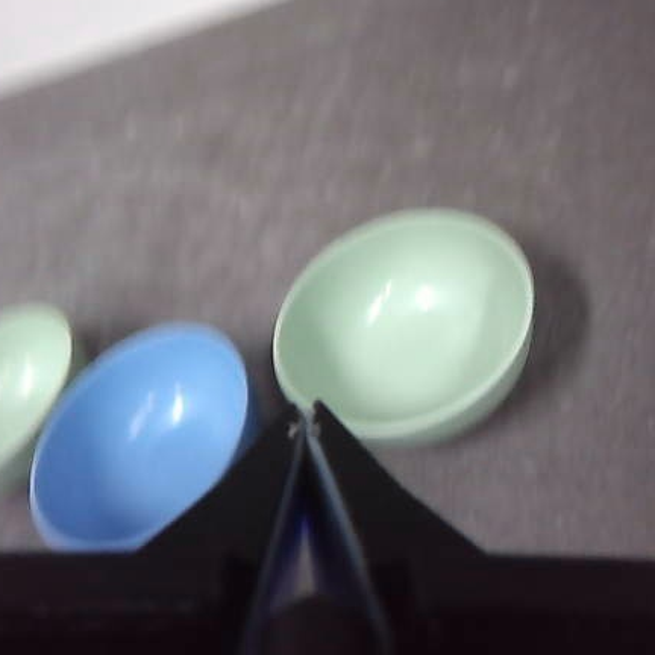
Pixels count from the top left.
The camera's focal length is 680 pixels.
For someone behind the camera facing the same way, is the blue bowl at (153,420) on their right-hand side? no
If this image were projected onto a see-through screen, is the blue bowl at (153,420) on the right or left for viewers behind the screen? right
